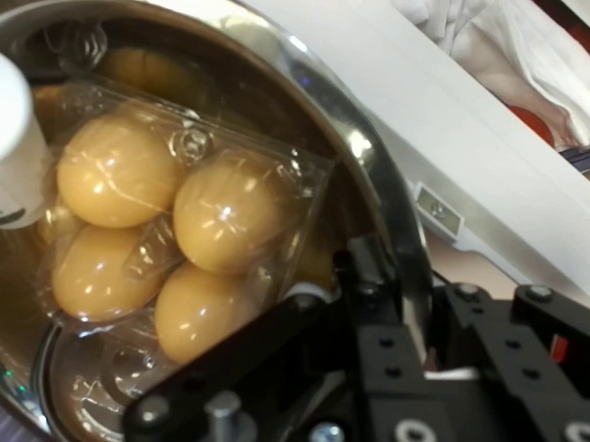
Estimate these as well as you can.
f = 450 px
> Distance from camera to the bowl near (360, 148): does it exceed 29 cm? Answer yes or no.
No.
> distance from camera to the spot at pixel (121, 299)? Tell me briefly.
Around 18.5 cm.
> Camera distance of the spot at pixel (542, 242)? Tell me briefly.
Close to 16.9 cm.
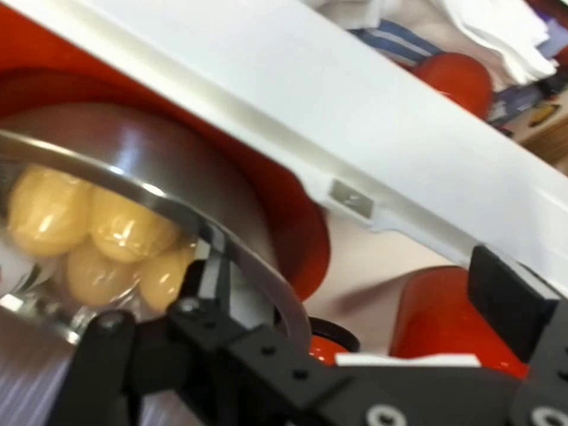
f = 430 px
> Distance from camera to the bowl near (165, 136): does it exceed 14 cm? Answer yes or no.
Yes.
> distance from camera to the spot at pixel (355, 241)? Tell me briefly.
Around 24.6 cm.
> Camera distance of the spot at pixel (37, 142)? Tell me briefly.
Close to 14.3 cm.
